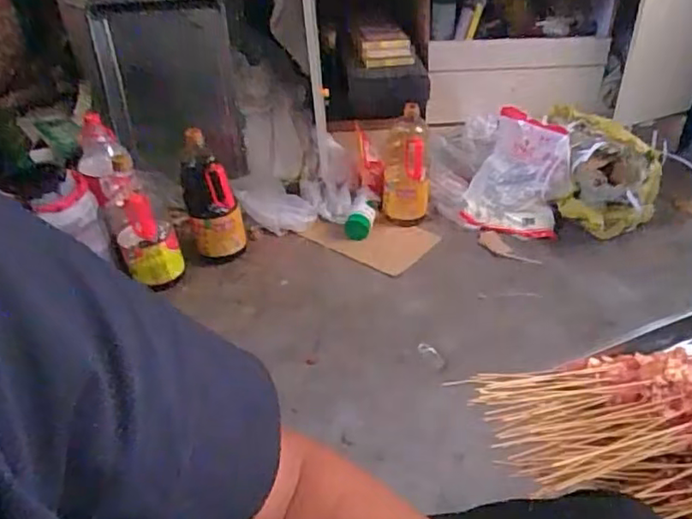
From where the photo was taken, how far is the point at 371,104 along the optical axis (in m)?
1.585

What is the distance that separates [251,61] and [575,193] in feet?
2.679

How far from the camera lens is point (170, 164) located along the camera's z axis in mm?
1302

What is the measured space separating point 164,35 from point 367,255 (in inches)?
27.13

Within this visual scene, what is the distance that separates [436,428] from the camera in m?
0.975

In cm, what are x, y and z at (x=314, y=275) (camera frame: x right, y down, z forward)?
(-6.3, 3.8, 134.6)

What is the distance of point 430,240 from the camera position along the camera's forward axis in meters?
1.415

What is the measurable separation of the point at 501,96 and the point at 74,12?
1.040 meters

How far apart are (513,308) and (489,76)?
66.0 cm

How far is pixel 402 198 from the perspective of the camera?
143.8 cm

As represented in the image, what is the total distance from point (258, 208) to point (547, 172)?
69.4 centimetres

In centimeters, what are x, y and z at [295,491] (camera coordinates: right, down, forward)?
(-2.7, 13.0, 33.3)

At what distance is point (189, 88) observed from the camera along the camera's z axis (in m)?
1.516

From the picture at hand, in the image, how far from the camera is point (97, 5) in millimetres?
1509

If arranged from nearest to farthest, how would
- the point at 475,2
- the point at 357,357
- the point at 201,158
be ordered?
1. the point at 357,357
2. the point at 201,158
3. the point at 475,2

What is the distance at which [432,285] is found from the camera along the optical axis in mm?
1295

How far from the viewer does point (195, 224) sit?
52.95 inches

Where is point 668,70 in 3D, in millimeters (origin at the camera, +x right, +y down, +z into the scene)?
(830, -484, 1496)

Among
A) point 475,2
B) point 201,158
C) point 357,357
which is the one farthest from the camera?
point 475,2

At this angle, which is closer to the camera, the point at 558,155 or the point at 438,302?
the point at 438,302

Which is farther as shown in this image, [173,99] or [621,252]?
[173,99]

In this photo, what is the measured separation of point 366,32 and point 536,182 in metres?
0.525
